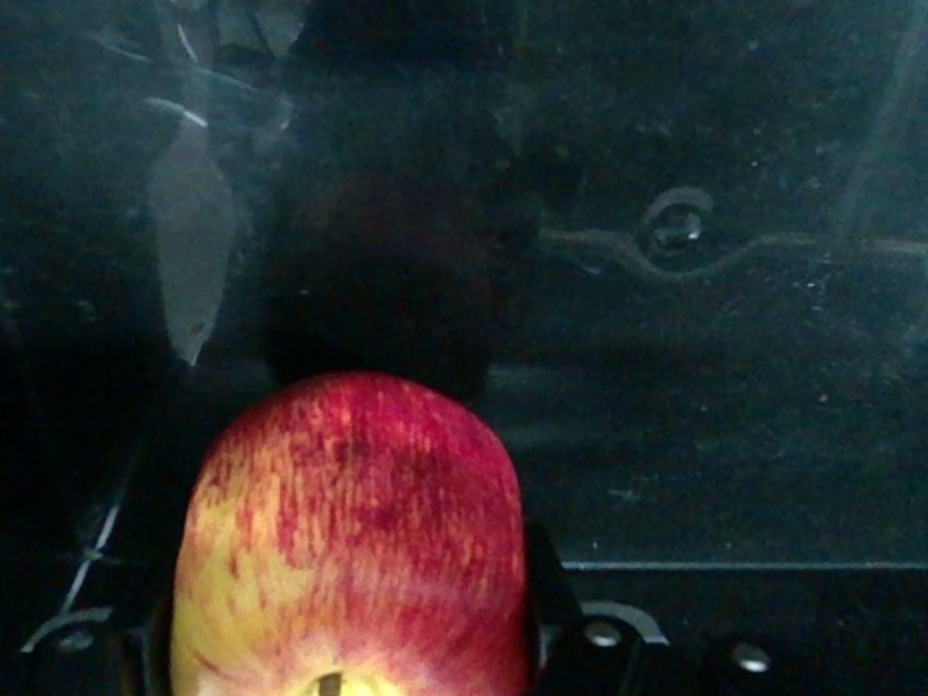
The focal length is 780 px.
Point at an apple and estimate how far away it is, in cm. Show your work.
Location: (355, 549)
Edge pixels: (179, 555), (525, 555)
Span in pixels = 525 - 179 = 346 px
Physical span ≈ 5.7 cm
Depth = focal length * physical span / span in pixels = 780 * 5.7 / 346 = 12.8 cm
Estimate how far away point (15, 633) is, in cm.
18.6
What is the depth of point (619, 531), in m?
0.206
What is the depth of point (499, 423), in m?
0.190
